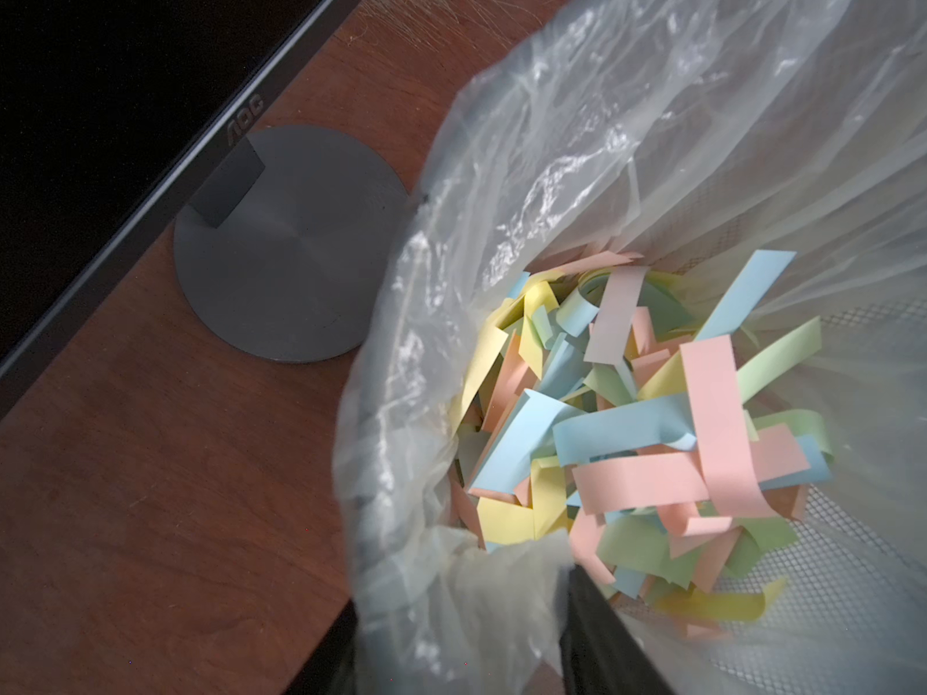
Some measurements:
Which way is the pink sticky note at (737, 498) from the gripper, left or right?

right

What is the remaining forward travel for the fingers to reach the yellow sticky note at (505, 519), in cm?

7.8 cm

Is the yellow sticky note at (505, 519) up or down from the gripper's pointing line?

down

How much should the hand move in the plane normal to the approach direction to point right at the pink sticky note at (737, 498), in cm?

right 10.4 cm and down 3.4 cm

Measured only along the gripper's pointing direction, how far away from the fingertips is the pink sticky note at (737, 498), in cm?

5.4 cm

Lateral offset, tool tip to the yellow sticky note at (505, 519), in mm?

right 12 mm

